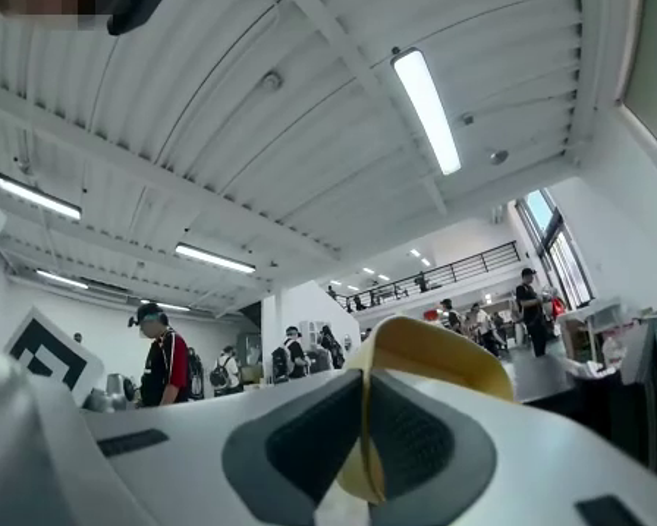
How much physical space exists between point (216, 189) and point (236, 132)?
77.6 cm

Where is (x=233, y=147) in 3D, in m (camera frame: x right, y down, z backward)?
(-0.854, -1.002, -1.784)

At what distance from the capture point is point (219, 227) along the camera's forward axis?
9.450 ft

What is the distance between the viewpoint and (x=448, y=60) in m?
1.108

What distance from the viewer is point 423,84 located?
1057 mm

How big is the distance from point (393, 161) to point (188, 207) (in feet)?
7.757

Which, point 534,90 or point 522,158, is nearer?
point 534,90

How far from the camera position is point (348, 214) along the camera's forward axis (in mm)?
2853

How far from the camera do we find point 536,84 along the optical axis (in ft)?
3.535

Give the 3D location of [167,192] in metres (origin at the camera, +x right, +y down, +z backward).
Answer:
(-1.618, -0.682, -1.968)

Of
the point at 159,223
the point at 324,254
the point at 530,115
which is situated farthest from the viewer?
the point at 324,254

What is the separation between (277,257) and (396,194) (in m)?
2.241

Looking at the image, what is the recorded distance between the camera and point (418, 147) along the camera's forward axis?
185.7 centimetres

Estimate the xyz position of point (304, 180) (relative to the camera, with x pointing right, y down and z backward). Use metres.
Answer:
(-0.266, -0.853, -2.246)

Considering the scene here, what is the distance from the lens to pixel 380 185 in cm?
237.4

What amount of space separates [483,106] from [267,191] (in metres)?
2.283

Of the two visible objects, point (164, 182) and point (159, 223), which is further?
point (159, 223)

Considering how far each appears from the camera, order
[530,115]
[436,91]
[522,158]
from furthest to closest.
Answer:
1. [522,158]
2. [530,115]
3. [436,91]

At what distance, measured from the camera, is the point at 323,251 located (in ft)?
11.585

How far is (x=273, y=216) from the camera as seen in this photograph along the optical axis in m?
2.757

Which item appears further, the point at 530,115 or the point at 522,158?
the point at 522,158

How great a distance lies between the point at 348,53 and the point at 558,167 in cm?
280.1

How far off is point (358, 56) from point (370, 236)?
2556 mm
